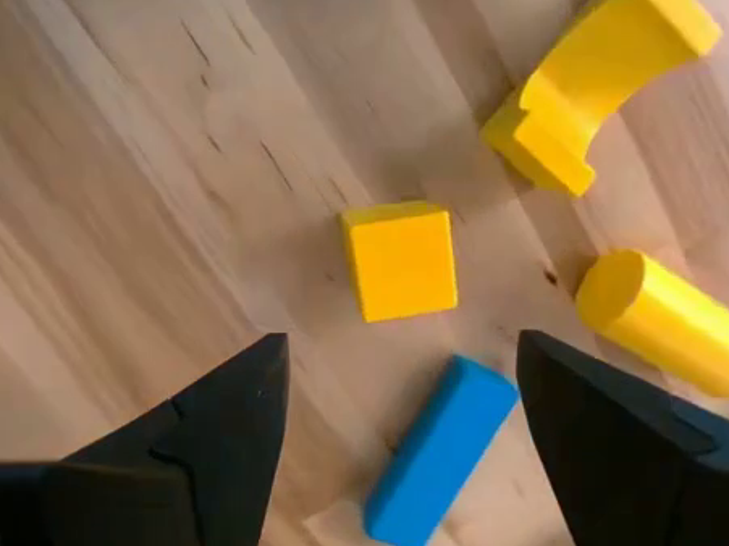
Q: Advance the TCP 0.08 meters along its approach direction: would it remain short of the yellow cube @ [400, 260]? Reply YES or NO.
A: NO
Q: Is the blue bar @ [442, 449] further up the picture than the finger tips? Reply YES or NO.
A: NO.
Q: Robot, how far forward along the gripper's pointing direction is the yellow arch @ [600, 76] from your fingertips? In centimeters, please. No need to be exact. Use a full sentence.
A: The along-axis distance from the fingertips to the yellow arch @ [600, 76] works out to 8 centimeters.
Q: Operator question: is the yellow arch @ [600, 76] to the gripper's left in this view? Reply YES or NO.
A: NO
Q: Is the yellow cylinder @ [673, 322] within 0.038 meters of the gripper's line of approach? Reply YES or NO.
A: NO
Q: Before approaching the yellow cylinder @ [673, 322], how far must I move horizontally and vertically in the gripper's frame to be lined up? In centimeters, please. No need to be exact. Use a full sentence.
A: In the gripper's own frame, pointing the fingers straight at the yellow cylinder @ [673, 322] calls for a shift of 9 centimeters right and 2 centimeters down.
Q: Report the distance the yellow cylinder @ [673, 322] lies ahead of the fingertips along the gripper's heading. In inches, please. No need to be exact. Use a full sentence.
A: The forward distance from the fingertips along the approach axis to the yellow cylinder @ [673, 322] is 2 inches.
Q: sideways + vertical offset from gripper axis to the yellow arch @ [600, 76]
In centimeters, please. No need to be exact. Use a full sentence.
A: To line the gripper up with the yellow arch @ [600, 76] in its own frame, it should move 7 centimeters right and 5 centimeters up.
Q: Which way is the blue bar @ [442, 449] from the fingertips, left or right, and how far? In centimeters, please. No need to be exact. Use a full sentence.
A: Relative to the jaws, the side-to-side position of the blue bar @ [442, 449] is 2 centimeters right.
